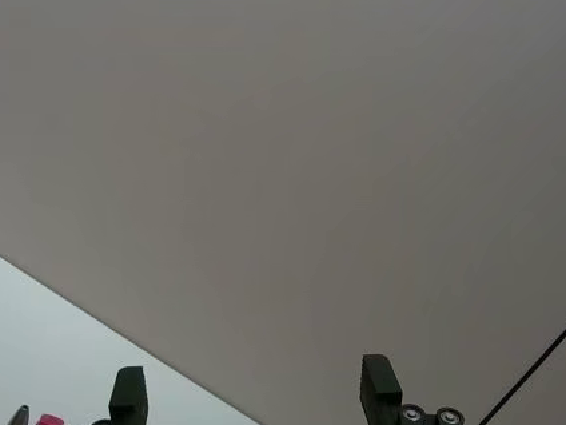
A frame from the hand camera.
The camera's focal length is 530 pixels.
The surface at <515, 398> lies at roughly 45 centimetres from the camera.
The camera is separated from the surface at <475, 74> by 38 centimetres.
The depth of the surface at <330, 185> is 43 centimetres.
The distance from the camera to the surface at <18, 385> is 43 centimetres.
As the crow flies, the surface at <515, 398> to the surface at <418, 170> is 21 centimetres.
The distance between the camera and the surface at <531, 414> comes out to 45 centimetres.
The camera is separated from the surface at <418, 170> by 41 centimetres.
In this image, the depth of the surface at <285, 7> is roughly 40 centimetres.
